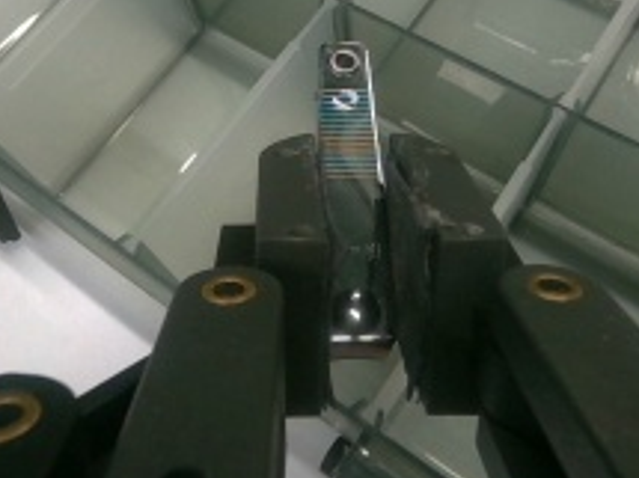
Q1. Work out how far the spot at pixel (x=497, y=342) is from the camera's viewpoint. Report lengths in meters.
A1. about 0.074 m

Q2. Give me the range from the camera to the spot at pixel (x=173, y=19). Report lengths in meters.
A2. about 0.159 m

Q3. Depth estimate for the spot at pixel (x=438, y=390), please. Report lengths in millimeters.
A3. about 84 mm

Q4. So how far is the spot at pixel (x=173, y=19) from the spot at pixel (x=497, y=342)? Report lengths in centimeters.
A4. about 12.2 cm

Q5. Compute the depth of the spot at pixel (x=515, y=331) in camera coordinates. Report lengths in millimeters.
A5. about 69 mm

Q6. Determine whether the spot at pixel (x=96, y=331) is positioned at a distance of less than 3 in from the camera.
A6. no

